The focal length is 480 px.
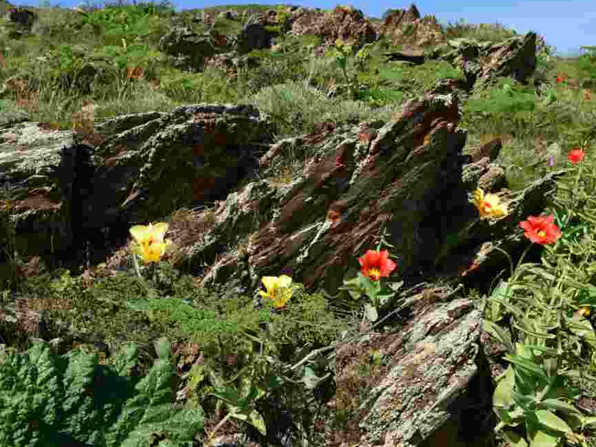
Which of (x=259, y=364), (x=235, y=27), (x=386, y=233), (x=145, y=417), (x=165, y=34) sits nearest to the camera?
(x=145, y=417)

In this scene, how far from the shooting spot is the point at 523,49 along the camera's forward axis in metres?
8.59

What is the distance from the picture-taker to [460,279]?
341 centimetres

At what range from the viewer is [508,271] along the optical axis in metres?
3.63

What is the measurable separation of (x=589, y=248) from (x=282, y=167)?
2388 mm

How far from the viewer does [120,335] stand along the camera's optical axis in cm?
270

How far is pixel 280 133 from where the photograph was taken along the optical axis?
429cm

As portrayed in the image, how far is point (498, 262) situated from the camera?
358cm

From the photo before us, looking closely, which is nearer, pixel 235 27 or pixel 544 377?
pixel 544 377

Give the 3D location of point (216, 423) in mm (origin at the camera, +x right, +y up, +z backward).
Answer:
(-428, -1048, -2500)

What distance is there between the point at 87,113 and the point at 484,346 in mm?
3725

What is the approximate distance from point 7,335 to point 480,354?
2596mm

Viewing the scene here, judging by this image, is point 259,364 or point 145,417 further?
point 259,364

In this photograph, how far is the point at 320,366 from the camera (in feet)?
8.76

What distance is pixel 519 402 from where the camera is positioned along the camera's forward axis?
244 cm

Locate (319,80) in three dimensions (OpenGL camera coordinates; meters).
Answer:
(0.29, 1.90, -6.32)

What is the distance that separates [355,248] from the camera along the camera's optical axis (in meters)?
3.23

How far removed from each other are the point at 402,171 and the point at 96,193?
2.22 metres

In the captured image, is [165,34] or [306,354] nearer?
[306,354]

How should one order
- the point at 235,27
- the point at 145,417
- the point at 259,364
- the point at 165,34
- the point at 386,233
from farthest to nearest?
1. the point at 235,27
2. the point at 165,34
3. the point at 386,233
4. the point at 259,364
5. the point at 145,417

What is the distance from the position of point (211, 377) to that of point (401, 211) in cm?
169

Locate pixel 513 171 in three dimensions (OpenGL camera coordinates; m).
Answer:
(2.06, 0.50, -4.47)

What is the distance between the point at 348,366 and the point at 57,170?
7.58ft
